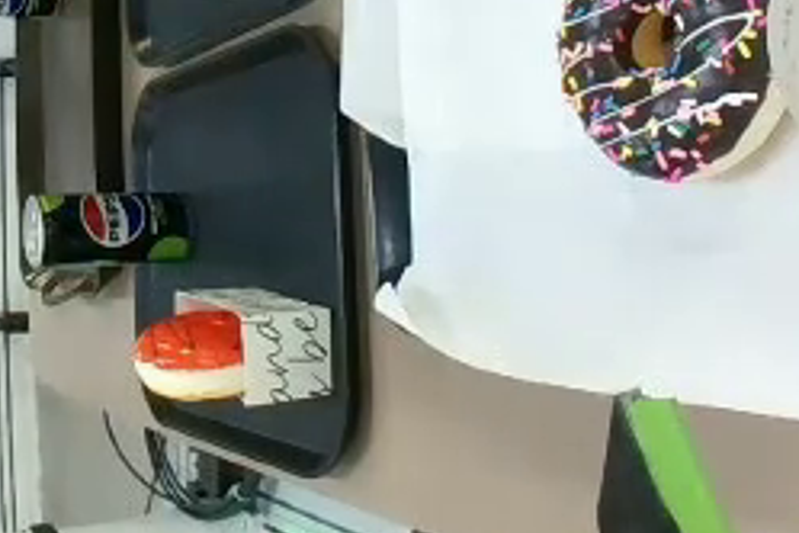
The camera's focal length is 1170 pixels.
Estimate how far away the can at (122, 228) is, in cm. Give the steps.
Physical span ~ 11.1 cm
Edge pixels: (22, 235), (189, 225)
Apparent span = sqrt((189 - 22)**2 + (235 - 225)**2) = 167 px
Depth = focal length * physical span / apparent span = 1170 * 11.1 / 167 = 77.8 cm
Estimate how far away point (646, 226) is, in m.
0.391
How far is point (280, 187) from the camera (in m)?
0.660
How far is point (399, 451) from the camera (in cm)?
55.8
